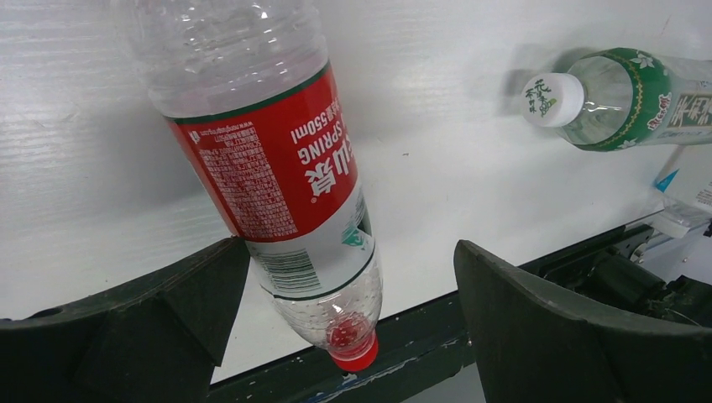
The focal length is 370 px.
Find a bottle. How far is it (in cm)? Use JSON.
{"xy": [233, 67], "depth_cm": 10.4}
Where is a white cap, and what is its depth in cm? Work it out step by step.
Location: (552, 94)
Edge pixels: (552, 73), (552, 127)
Size in the image = 127 − 73 = 54 px
Physical size ≈ 2.9 cm
Distance from the camera = focal length × physical size / size in the image = 370 × 2.9 / 54 = 19.9 cm
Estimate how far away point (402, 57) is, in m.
0.193
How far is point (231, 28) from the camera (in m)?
0.101
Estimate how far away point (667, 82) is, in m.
0.209
